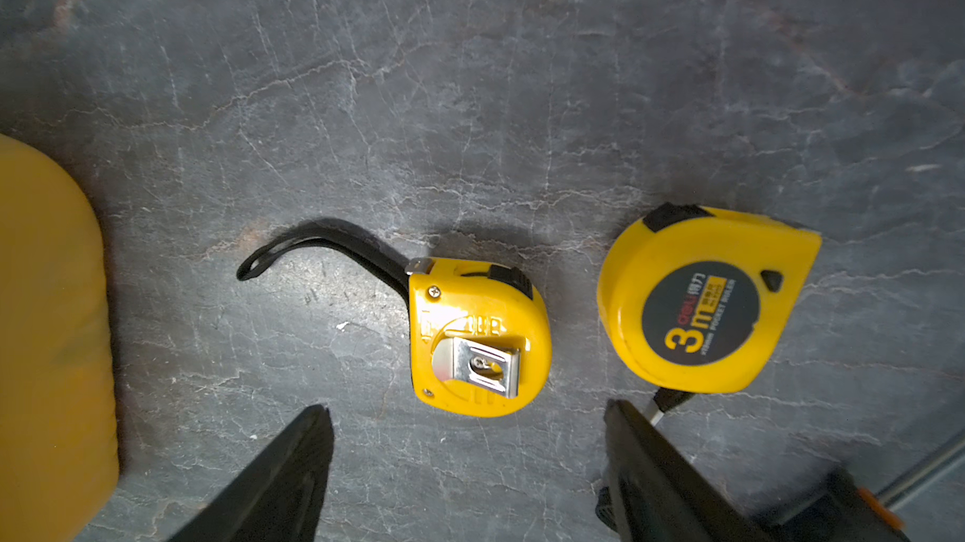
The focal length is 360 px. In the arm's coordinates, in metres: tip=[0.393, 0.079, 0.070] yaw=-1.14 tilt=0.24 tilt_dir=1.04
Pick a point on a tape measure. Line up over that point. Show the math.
Tape measure: at (702, 274)
Where the gripper would land: (482, 352)
Error right in the picture ≈ 0.069 m
Error up in the picture ≈ 0.034 m
Picture right, in the arm's axes = (cos(yaw), sin(yaw)) = (cos(-1.14), sin(-1.14)) = (0.418, -0.909)
Picture up, in the arm's axes = (-sin(yaw), cos(yaw)) = (0.909, 0.418)
Move = error right × picture right + error up × picture up = 0.069 × (0.418, -0.909) + 0.034 × (0.909, 0.418) = (0.060, -0.049) m
New position = tip + move = (0.393, 0.079) + (0.060, -0.049) = (0.453, 0.030) m
Length of the move = √(0.060² + (-0.049)²) = 0.077 m
Lined up before the move (within 0.02 m)? 0.077 ≥ 0.02, so no
